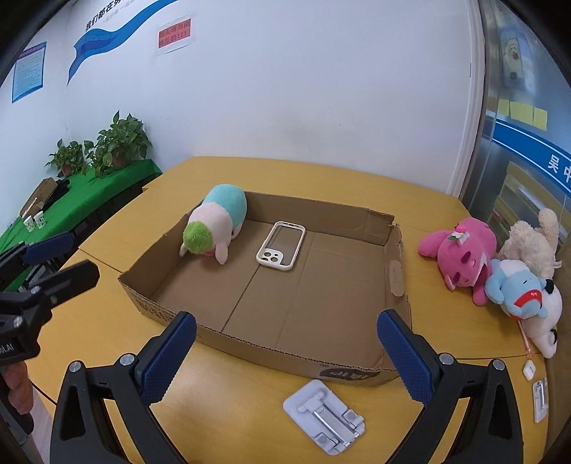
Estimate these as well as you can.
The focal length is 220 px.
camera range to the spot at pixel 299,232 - 0.54 m.
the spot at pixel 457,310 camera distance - 0.33 m.
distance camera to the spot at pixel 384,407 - 0.22 m.
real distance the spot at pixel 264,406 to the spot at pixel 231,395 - 0.05 m.
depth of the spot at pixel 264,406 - 0.24 m.
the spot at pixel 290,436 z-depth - 0.21 m.
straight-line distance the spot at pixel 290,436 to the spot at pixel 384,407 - 0.14 m.
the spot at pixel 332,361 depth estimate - 0.29 m.
